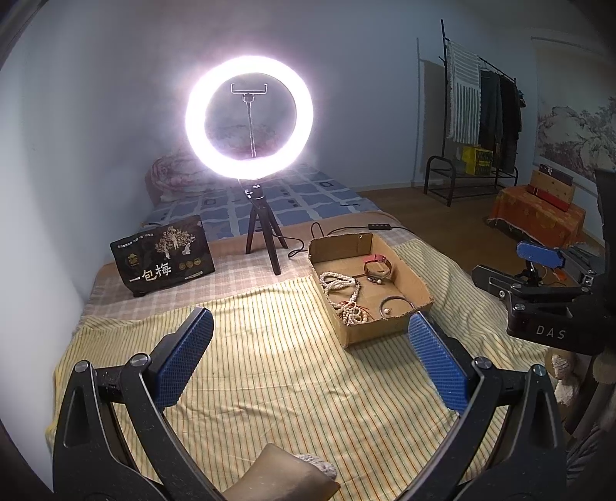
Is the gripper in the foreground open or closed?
The gripper is open.
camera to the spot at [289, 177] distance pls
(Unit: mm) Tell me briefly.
Around 1349 mm.
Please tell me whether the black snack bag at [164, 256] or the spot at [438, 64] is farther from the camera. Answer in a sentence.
The spot at [438, 64] is farther.
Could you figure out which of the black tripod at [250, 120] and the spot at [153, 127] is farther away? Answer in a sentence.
The spot at [153, 127] is further away.
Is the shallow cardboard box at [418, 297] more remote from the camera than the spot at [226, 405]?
Yes
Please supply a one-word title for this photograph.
Bedroom
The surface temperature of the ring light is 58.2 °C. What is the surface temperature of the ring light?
58.2 °C
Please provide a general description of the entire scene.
The photograph shows a room in which a lit ring light on a tripod stands on a surface covered with striped and checked fabrics. A black printed package and an open cardboard box holding several small items rest nearby, with gripper jaws in the foreground. A clothes rack with hanging garments stands in the background.
